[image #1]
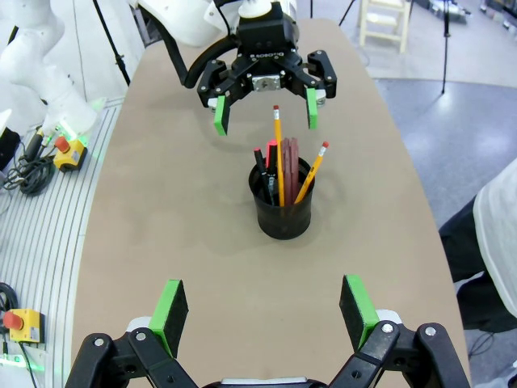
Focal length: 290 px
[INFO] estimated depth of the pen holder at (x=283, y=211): 36.5 centimeters
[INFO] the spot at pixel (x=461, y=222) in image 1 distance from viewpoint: 58.8 centimeters
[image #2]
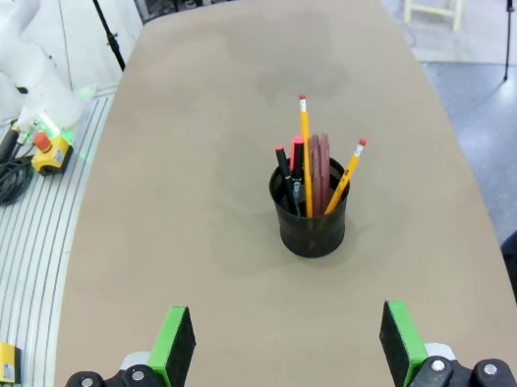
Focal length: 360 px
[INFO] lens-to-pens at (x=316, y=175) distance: 37.7 centimeters
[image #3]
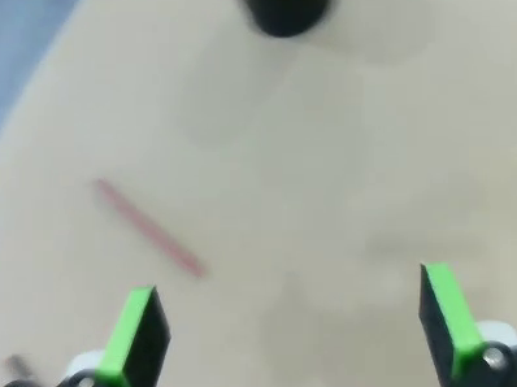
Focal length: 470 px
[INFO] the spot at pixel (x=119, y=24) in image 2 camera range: 171.4 centimeters
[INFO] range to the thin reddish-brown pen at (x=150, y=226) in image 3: 39.4 centimeters
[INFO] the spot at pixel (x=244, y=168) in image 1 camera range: 50.5 centimeters
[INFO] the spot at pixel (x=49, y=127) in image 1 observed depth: 74.4 centimeters
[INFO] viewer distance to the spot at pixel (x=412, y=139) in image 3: 33.7 centimeters
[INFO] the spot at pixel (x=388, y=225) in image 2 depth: 43.0 centimeters
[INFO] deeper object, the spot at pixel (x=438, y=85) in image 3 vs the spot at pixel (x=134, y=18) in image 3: the spot at pixel (x=134, y=18) in image 3
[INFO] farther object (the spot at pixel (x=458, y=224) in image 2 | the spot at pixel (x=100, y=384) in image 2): the spot at pixel (x=458, y=224) in image 2
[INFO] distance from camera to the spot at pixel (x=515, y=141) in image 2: 156.9 centimeters
